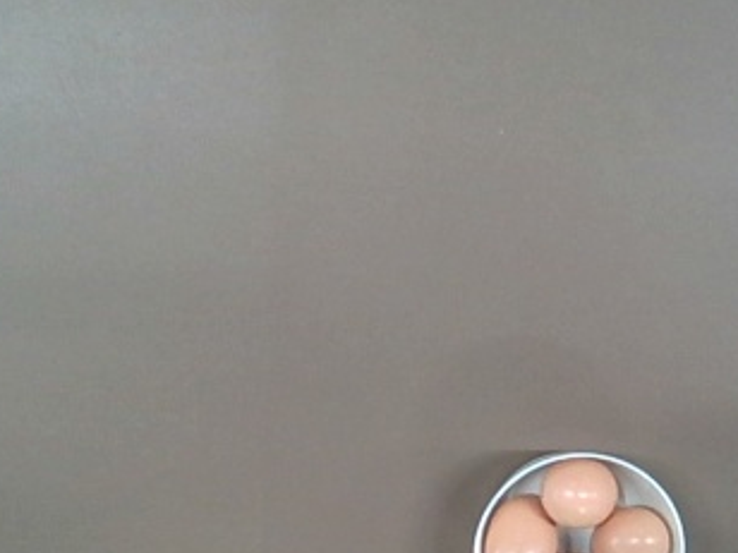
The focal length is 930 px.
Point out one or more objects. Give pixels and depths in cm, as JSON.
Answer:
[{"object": "bowl", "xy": [581, 547], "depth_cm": 52.0}]

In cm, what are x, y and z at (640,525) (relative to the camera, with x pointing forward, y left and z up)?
(50.0, -15.2, -14.0)

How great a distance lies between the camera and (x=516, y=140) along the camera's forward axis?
20.82 inches

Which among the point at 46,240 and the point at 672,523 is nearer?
the point at 672,523

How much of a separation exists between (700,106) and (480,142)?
126mm

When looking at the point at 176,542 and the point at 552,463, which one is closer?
the point at 552,463

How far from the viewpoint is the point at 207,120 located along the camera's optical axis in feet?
1.766

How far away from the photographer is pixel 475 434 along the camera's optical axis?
543 millimetres

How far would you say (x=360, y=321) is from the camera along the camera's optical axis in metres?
0.542

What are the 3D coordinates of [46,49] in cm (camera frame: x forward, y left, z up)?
(54.0, 17.8, 12.5)

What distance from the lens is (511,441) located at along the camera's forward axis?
0.542 m

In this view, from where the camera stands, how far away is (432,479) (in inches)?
21.51

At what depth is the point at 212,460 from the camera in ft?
1.815

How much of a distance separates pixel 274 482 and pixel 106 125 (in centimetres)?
22.6

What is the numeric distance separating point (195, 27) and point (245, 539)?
0.298 metres

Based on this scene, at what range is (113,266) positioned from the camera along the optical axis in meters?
0.548

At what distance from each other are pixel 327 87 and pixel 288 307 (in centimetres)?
12.6
